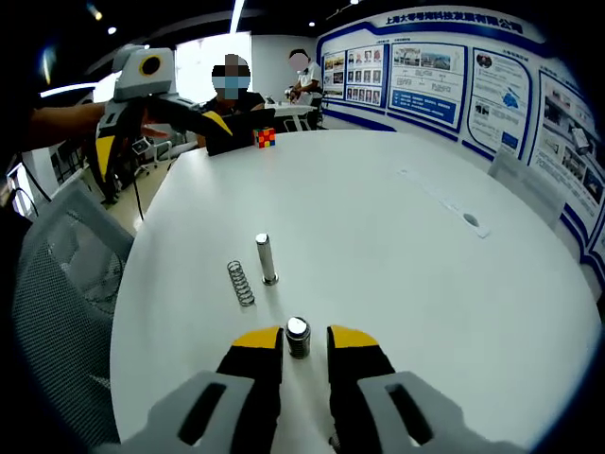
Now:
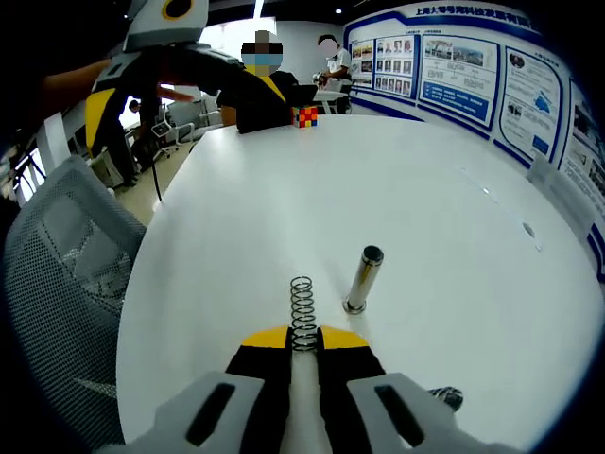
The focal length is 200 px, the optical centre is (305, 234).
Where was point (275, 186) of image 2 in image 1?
[231, 202]
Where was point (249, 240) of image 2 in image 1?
[209, 242]
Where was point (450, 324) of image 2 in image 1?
[354, 296]
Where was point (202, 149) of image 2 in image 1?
[178, 172]
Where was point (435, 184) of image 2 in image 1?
[368, 190]
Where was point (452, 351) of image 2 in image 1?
[355, 317]
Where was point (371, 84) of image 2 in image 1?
[342, 95]
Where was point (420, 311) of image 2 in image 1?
[326, 286]
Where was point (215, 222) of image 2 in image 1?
[186, 231]
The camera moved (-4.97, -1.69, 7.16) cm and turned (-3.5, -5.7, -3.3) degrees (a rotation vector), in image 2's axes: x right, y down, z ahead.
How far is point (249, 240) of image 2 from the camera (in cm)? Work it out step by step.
Same point in image 1: (209, 242)
Lens distortion: too large to triangulate
Depth ≈ 18.6 cm
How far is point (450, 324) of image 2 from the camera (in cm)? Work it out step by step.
Same point in image 1: (354, 296)
Lens distortion: too large to triangulate
Depth ≈ 11.4 cm
